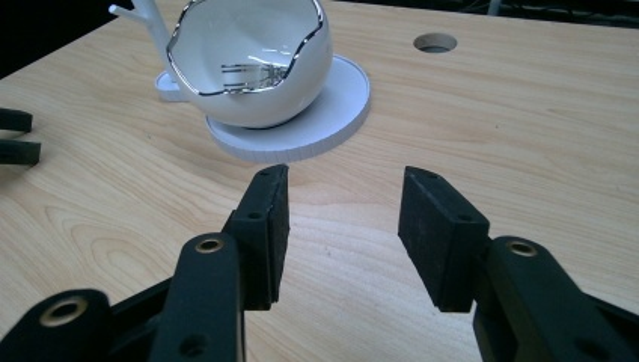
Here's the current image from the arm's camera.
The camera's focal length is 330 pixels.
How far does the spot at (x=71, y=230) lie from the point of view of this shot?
Somewhere near 27 centimetres.
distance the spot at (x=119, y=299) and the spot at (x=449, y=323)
Estimated: 21 centimetres.
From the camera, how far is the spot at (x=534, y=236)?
The spot at (x=534, y=236) sits about 21 centimetres away.
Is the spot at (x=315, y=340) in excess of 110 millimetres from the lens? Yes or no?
yes
